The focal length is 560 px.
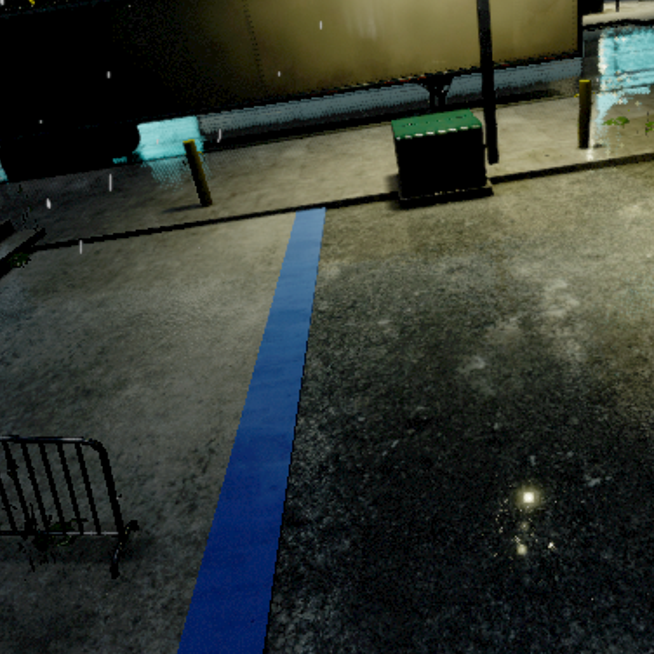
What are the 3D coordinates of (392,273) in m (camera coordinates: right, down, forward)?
(0.84, -0.70, 6.93)

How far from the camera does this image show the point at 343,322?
621 cm

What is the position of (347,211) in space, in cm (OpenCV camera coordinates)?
(35, -195, 908)

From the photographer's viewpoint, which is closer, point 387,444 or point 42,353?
point 387,444

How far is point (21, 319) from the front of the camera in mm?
7787

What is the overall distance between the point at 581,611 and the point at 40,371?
224 inches

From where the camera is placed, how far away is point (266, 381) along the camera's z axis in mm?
5522

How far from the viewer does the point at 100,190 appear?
12438 millimetres

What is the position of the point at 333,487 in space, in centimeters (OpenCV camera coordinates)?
(7, 115, 433)

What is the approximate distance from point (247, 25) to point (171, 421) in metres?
10.4

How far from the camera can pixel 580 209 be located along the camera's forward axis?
24.4 feet

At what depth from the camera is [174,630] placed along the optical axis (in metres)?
3.68

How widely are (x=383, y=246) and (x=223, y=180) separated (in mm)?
5159

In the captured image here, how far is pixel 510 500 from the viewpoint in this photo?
12.7 feet

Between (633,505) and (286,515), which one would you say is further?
(286,515)

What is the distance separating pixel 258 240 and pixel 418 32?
23.7 feet

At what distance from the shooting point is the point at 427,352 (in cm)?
545

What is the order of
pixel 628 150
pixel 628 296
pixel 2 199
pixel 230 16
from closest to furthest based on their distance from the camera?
pixel 628 296, pixel 628 150, pixel 230 16, pixel 2 199

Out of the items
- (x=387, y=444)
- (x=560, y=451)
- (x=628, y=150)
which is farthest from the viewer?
(x=628, y=150)

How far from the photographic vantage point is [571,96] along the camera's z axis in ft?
41.2

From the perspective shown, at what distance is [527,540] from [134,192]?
10.6 meters

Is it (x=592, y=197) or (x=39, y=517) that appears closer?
(x=39, y=517)

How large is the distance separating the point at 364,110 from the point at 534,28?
6086 mm
